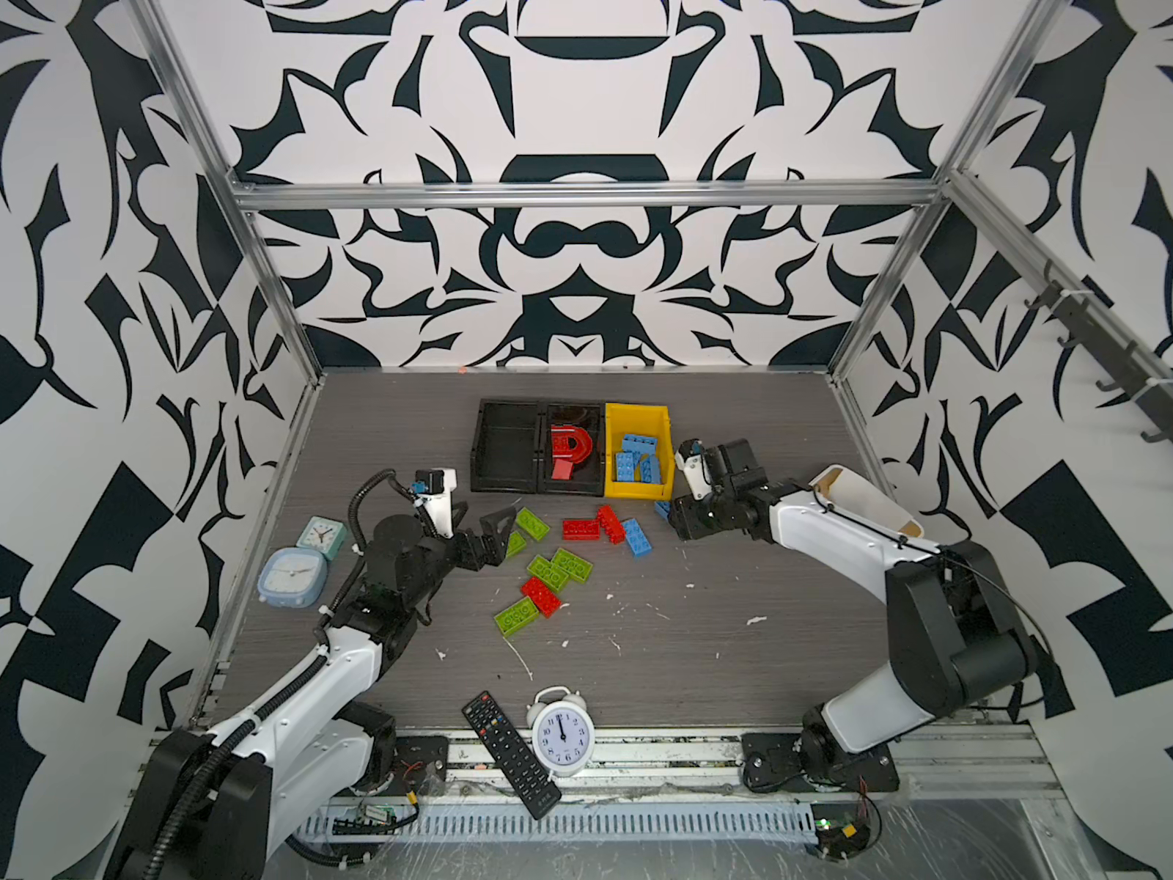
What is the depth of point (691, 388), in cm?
124.7
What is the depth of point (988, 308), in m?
0.862
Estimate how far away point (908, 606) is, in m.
0.467
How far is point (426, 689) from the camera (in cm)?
82.2
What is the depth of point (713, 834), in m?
0.711
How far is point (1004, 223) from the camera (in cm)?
81.5
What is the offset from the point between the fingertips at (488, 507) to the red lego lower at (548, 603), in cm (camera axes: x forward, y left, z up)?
5.5, -8.9, -16.0
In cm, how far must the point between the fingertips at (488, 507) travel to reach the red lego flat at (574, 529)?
20.7
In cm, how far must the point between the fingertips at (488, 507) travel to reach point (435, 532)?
10.9
